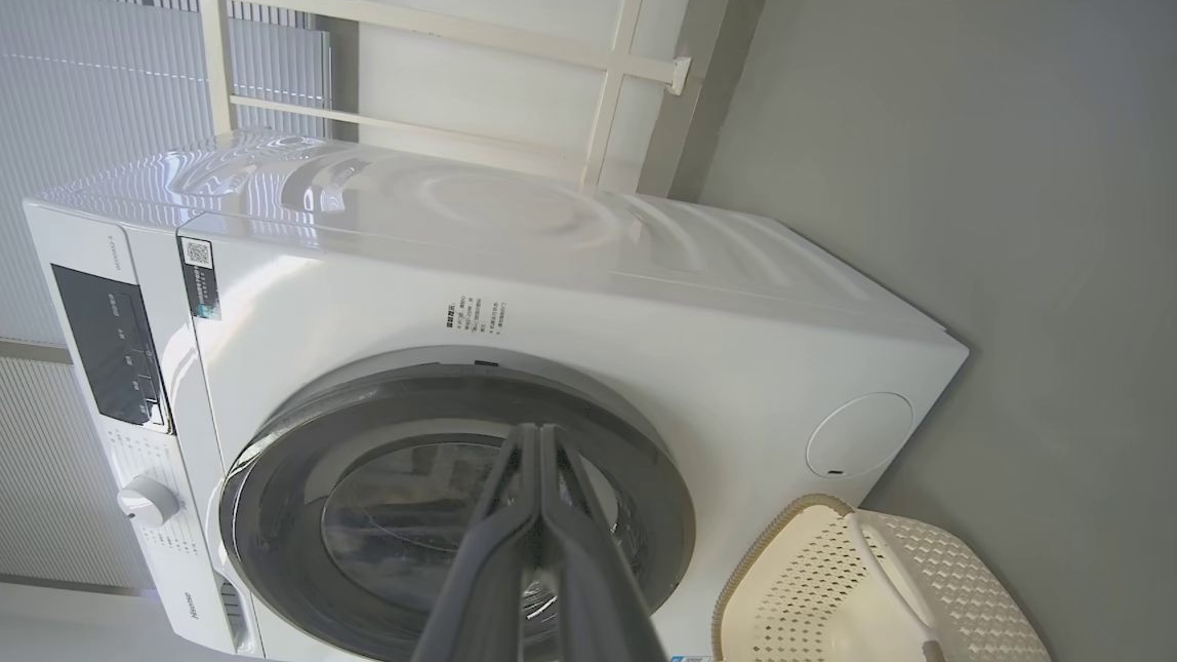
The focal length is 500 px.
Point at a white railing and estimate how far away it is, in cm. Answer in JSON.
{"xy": [613, 59], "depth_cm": 94.5}
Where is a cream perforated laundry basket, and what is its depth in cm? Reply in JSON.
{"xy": [874, 636], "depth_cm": 52.5}
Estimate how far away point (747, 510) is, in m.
0.523
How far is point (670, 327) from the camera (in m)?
0.401
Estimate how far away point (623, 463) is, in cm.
41.6
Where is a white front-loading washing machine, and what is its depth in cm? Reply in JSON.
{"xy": [340, 303], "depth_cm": 37.9}
